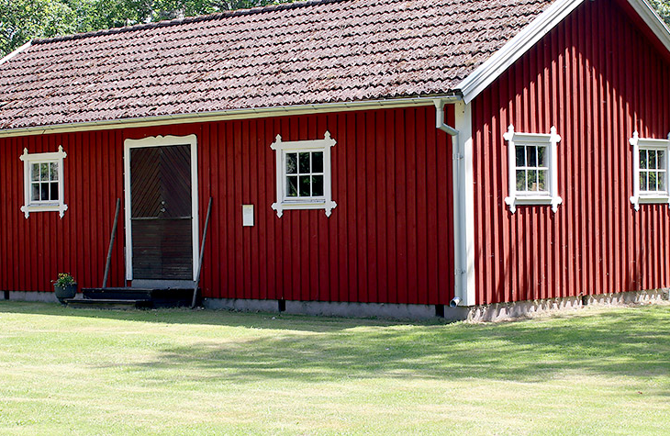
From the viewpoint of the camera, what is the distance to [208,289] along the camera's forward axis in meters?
18.2

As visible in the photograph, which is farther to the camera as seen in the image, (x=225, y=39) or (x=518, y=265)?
(x=225, y=39)

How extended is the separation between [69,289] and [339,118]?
5.64 m

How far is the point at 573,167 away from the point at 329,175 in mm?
3447

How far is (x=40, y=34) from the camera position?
30140 millimetres

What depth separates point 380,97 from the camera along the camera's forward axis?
50.3ft

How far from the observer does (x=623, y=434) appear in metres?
7.59

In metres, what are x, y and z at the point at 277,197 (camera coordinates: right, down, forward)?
(-0.81, -0.28, 17.22)

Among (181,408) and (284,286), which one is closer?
(181,408)

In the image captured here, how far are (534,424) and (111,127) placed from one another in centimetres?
1232

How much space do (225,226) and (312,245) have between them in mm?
1663

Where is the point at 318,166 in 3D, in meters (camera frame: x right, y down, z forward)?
(-0.23, -0.71, 16.89)

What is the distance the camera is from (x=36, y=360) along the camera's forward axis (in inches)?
468

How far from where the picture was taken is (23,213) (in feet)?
67.0

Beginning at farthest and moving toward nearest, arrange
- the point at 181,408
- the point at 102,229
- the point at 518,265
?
the point at 102,229 → the point at 518,265 → the point at 181,408

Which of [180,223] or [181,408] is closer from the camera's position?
[181,408]

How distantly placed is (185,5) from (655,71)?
17556 millimetres

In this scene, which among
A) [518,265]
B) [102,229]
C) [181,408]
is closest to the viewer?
[181,408]

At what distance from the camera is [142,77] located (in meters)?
19.6

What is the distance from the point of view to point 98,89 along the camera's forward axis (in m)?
19.9

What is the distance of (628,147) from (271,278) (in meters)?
5.71

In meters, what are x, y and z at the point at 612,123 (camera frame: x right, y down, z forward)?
(4.10, -1.40, 17.88)

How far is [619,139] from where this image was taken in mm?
17998
